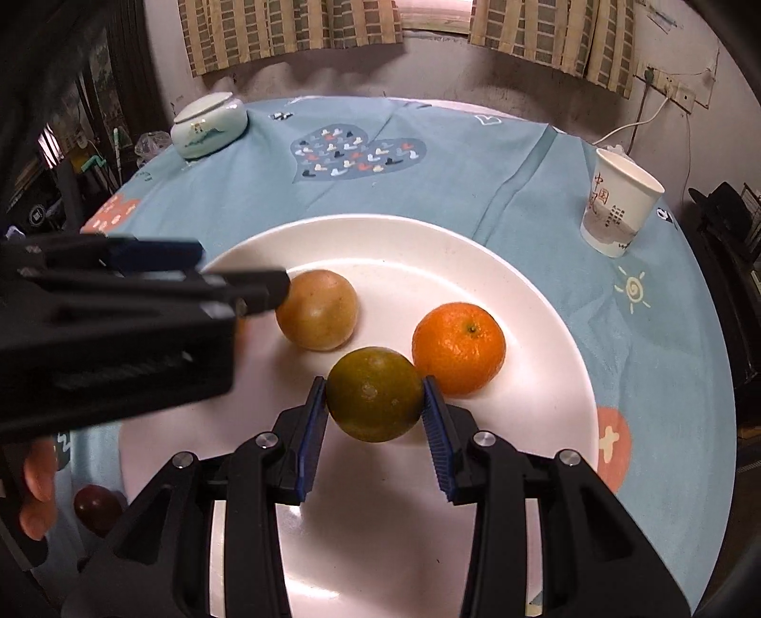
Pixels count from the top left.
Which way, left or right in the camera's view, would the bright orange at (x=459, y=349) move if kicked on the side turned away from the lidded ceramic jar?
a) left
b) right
a)
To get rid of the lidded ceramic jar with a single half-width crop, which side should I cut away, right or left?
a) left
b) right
a)
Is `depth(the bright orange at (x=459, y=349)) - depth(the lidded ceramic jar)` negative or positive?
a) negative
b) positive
a)
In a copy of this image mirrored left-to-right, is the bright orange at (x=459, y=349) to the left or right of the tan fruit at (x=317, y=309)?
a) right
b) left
b)
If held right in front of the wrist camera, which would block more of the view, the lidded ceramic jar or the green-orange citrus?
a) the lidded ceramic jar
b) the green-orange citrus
a)
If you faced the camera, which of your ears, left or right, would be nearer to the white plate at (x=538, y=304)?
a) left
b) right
a)
